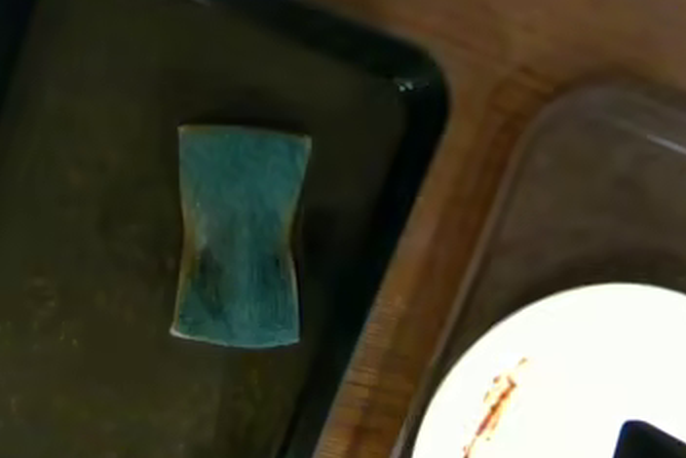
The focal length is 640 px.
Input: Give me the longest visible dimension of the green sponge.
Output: 9.1 centimetres
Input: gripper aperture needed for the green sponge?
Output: 4.4 centimetres
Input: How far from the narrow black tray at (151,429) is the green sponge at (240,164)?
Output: 13.5 centimetres
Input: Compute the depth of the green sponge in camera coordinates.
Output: 26.0 centimetres
